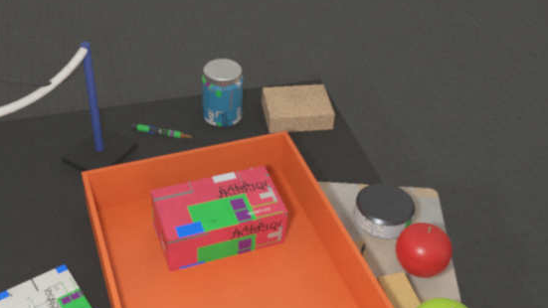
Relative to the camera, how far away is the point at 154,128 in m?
1.132

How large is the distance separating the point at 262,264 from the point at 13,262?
0.328 meters

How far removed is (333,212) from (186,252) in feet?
0.653

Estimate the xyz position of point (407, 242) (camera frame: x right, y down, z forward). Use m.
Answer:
(0.173, 0.116, 0.908)

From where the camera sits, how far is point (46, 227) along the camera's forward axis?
97.4 cm

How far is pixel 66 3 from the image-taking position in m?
2.812

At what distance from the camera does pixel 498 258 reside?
6.257 ft

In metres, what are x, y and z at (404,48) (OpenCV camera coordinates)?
(0.507, -0.412, 2.694)

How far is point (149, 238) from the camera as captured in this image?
0.960 meters

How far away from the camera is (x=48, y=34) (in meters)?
2.632

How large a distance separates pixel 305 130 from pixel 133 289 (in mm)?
414

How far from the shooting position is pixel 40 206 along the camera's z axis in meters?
1.003

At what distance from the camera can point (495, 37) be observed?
2794mm

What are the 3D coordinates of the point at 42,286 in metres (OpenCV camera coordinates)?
(-0.286, 0.164, 0.864)

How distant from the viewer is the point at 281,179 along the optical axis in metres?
1.064
